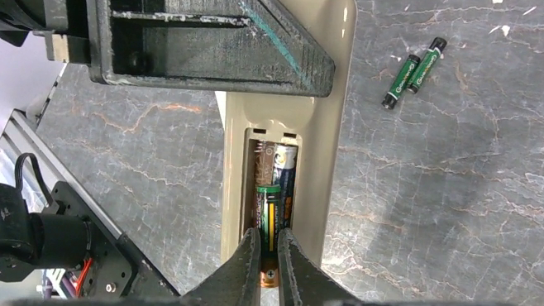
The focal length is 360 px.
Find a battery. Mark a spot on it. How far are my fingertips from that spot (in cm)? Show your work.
Where the fingertips would meet: pixel (270, 235), depth ≈ 15.0 cm
Battery: pixel (401, 82), depth ≈ 27.1 cm
Forward = object depth − fingertip depth = 27.1 − 15.0 = 12.1 cm
Right of the fingertips ≈ 9.8 cm
Down from the fingertips ≈ -10.2 cm
Total distance = √(forward² + right² + down²) = √(12.1² + 9.8² + (-10.2)²) = 18.6 cm
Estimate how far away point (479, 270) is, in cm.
23.6
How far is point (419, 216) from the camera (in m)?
0.259
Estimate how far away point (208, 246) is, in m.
0.349
